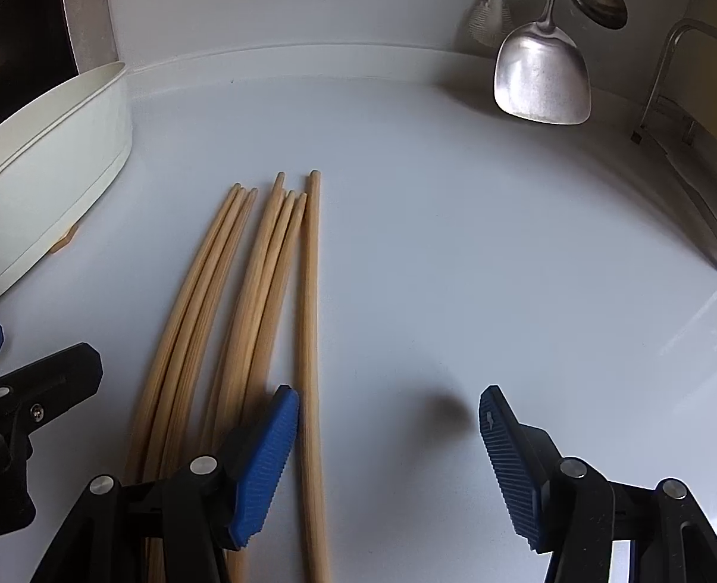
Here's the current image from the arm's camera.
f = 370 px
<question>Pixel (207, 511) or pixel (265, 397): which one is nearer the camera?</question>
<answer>Pixel (207, 511) is closer.</answer>
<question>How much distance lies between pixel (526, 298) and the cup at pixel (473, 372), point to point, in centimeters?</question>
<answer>I'd need a view that shows the cup, and this one doesn't.</answer>
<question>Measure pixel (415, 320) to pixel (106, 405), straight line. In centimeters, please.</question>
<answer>roughly 13.9 centimeters</answer>
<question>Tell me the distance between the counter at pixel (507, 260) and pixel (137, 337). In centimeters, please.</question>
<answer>I'd say 18.2 centimeters.</answer>
